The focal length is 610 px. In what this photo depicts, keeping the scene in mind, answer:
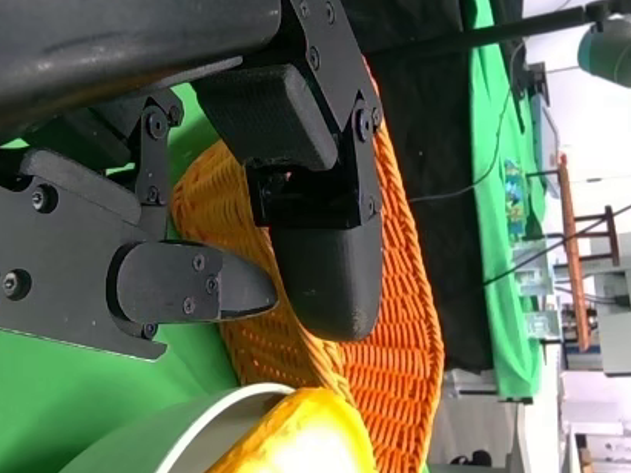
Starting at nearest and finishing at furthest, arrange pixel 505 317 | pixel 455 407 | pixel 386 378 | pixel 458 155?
1. pixel 386 378
2. pixel 458 155
3. pixel 505 317
4. pixel 455 407

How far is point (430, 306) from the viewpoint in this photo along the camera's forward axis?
513mm

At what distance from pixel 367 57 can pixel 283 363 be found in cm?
63.2

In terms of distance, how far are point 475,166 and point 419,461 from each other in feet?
1.880

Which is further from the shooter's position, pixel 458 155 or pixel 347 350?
pixel 458 155

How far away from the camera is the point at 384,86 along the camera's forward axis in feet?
2.958

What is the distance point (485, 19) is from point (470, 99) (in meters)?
0.158

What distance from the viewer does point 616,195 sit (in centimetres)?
201.7

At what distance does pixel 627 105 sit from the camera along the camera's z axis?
1850 mm

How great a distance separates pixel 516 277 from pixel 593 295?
0.634 m

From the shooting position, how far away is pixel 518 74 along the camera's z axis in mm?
1221

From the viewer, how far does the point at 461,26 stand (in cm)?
83.6

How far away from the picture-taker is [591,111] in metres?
1.887

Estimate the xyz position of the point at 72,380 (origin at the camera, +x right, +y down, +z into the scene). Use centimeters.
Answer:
(-10.9, 6.4, 26.8)

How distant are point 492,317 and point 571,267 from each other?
0.226 m

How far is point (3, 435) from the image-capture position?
0.770 feet

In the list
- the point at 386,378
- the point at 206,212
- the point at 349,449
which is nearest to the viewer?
the point at 349,449

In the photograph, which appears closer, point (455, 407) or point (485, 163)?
point (485, 163)

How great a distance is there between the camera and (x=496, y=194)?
96.9 centimetres

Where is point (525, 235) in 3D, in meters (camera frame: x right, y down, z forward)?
(0.367, -0.002, 1.064)

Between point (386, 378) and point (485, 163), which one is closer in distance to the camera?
point (386, 378)

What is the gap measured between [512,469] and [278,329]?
1.155 m

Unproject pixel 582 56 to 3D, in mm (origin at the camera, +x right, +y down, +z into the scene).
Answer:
(638, -431, 1428)
